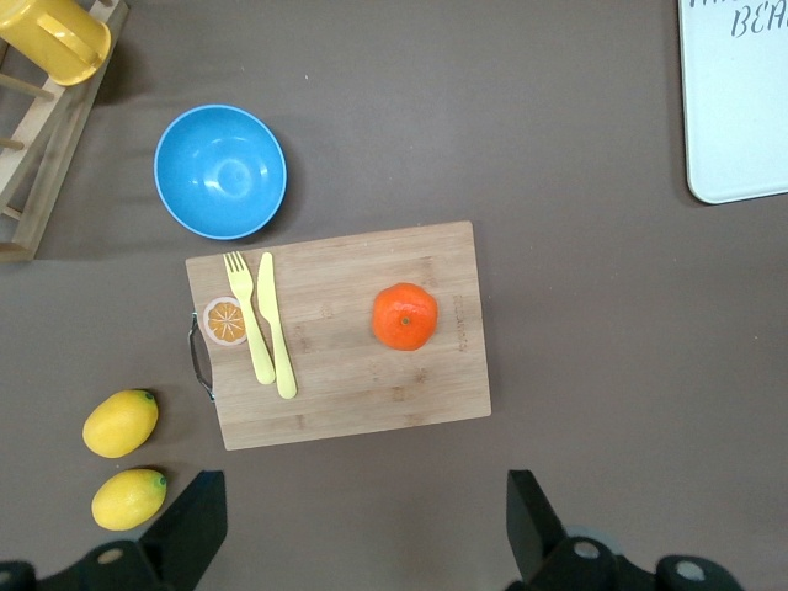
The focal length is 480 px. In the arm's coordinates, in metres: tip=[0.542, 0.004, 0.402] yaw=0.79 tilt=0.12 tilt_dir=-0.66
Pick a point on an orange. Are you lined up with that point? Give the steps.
Orange: at (403, 308)
Where the gripper would land: (383, 291)
Error right in the image ≈ 0.020 m
Error up in the image ≈ -0.014 m
Image right, in the arm's axes = (cos(yaw), sin(yaw)) = (cos(0.79), sin(0.79)) = (0.704, 0.710)
Image up, in the arm's axes = (-sin(yaw), cos(yaw)) = (-0.710, 0.704)
Move = error right × image right + error up × image up = 0.020 × (0.704, 0.710) + (-0.014) × (-0.710, 0.704) = (0.024, 0.004) m
Goal = tip + move = (0.542, 0.004) + (0.024, 0.004) = (0.566, 0.008) m
Distance to move = √(0.024² + 0.004²) = 0.024 m
Lined up (within 0.02 m)? 0.024 ≥ 0.02, so no
